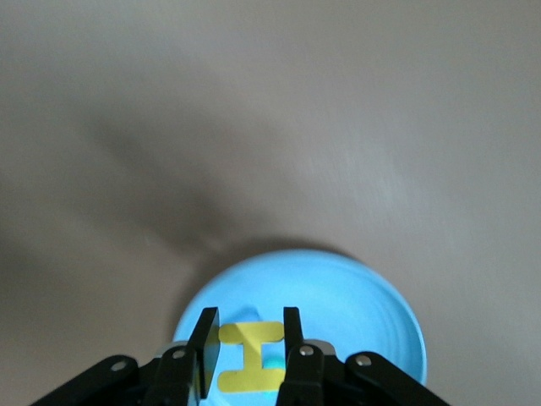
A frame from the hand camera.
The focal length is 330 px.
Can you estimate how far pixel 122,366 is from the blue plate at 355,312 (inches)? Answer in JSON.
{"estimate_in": 7.7}
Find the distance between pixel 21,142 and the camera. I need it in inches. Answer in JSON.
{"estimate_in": 9.6}
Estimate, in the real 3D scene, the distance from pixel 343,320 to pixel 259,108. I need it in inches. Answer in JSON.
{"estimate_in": 7.0}
